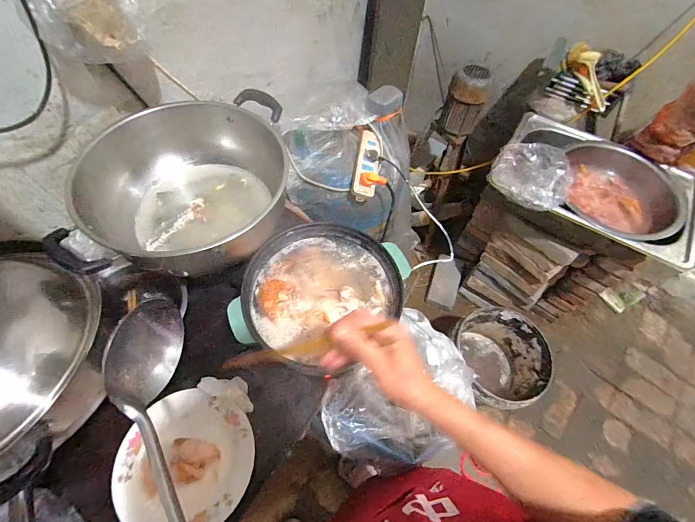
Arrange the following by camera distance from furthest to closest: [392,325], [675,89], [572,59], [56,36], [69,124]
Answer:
[675,89], [572,59], [69,124], [56,36], [392,325]

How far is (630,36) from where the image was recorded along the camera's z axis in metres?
1.080

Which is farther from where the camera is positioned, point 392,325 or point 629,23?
point 629,23

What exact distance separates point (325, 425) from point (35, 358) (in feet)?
1.343

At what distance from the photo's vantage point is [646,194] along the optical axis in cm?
97.3

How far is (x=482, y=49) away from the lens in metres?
1.380

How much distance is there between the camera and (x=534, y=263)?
1.110 m

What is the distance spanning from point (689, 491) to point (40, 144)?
6.593 ft

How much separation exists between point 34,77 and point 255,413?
609mm

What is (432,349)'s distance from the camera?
1.930 ft

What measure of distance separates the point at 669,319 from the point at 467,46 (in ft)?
5.014

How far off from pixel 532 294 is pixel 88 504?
4.185 ft

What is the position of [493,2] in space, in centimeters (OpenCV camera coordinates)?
(55.7, -98.1, 127.3)

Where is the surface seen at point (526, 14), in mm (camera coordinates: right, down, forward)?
(669, -919, 1251)

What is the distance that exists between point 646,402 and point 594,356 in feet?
0.738

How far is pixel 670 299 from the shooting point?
1570 mm

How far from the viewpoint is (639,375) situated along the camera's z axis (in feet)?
4.531

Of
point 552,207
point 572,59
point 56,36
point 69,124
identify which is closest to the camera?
point 56,36

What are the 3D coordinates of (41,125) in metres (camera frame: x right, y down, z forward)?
(-0.490, -0.216, 0.537)

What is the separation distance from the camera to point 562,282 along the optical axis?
128.8 cm

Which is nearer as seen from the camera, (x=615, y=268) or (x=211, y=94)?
(x=211, y=94)

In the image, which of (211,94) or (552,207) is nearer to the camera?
(211,94)

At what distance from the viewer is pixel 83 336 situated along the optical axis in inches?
17.26
